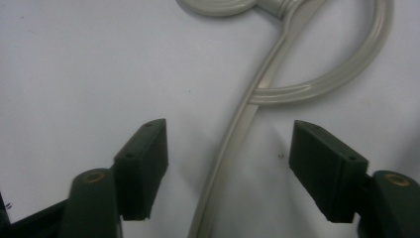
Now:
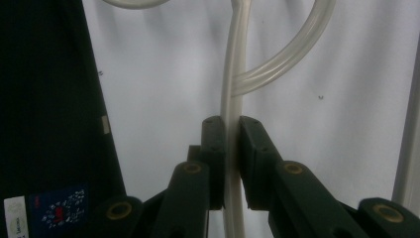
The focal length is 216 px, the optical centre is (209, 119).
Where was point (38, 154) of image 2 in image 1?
out of view
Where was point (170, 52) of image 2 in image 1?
[102, 156]
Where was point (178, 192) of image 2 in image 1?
on the gripper
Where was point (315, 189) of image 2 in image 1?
on the gripper
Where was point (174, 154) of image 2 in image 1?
out of view
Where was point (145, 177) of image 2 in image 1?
out of view
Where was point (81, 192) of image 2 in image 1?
out of view
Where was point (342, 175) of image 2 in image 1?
out of view
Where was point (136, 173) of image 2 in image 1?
out of view
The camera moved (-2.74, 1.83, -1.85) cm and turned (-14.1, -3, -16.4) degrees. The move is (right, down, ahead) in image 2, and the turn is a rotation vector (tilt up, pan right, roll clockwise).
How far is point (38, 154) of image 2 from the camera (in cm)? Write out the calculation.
In image 1: out of view, so can't triangulate
Depth ≈ 18.1 cm
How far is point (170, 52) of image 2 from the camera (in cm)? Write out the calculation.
In image 1: (102, 156)
Lens distortion: small
Corrected for the turn = (102, 156) rotated by (14.1, 3, 16.4) degrees = (117, 73)
Disparity in x = 117 - 170 = -53 px
Pixels from centre = 117 - 209 = -92 px
Depth = (focal length · move right - pixels from centre · move ahead) / disparity = (216 · (-2.74) - (-92) · (-1.85)) / (-53) = (-591.84 - 170.2) / (-53) = -762.04 / (-53) = 14.4 cm
